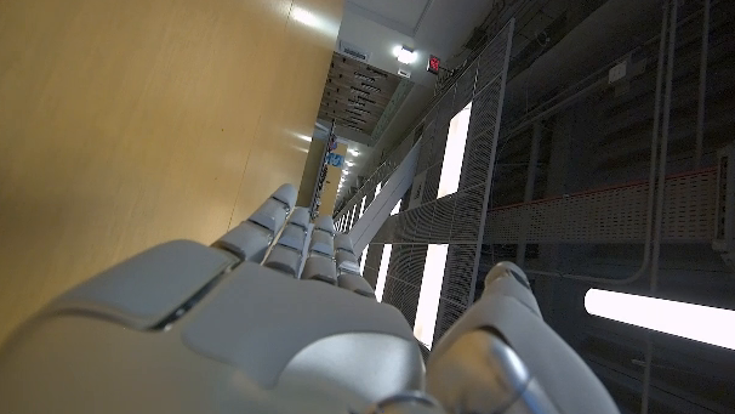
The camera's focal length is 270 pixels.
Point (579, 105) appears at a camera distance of 112.5 inches.
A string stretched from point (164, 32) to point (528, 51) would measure 183.7 inches.
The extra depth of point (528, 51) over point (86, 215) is 142.4 inches.
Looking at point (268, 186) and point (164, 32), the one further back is point (268, 186).
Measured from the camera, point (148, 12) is 5.4 inches away.
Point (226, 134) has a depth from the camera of 10.0 inches.
